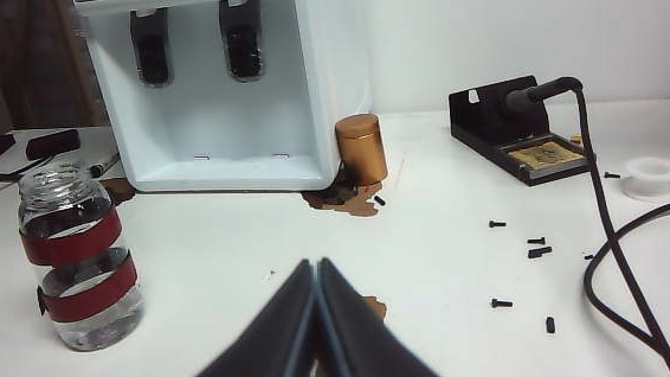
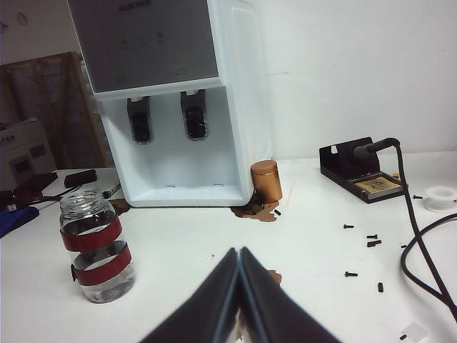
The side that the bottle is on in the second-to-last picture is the left.
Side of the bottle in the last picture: left.
